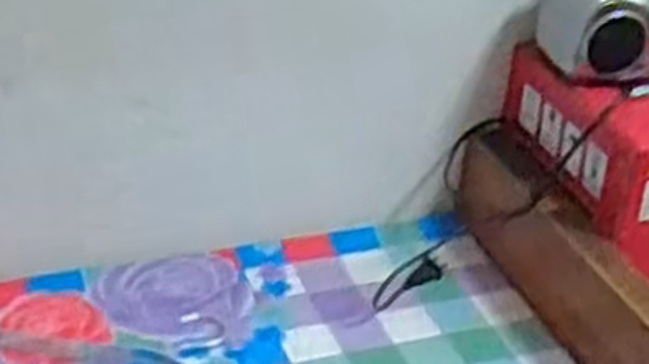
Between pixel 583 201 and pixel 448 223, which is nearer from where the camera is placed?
pixel 583 201

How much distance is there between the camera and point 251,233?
1.282 metres

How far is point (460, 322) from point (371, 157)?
20.0cm

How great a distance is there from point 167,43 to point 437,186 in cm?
34.5

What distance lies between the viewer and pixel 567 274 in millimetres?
1191

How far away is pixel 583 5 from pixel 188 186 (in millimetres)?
436

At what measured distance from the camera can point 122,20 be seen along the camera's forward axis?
1.160 m

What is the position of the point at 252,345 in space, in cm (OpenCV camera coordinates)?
(-6.9, 15.8, 117.7)

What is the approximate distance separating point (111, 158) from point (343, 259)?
0.274m

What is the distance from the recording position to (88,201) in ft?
3.984

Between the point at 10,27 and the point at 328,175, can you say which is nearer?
the point at 10,27

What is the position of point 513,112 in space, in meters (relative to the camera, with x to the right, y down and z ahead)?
(0.202, -0.074, 1.300)

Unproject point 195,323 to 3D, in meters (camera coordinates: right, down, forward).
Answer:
(-0.127, 0.139, 1.192)

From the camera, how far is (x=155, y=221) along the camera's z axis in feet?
4.095

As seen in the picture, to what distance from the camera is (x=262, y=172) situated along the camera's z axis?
1.265m

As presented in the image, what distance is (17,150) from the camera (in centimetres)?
116.7

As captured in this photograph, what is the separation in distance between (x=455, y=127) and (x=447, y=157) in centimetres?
3.4

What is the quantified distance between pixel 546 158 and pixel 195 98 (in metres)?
0.364

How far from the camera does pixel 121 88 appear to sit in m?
1.184

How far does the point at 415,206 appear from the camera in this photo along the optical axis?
133.3cm

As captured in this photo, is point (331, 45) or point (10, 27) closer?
point (10, 27)
